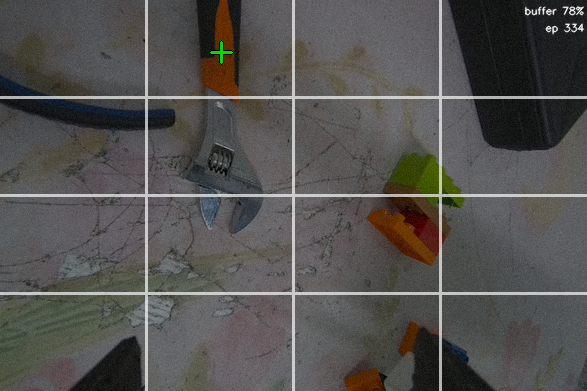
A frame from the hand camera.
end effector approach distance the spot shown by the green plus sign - 6 inches.
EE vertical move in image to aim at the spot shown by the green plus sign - Up.
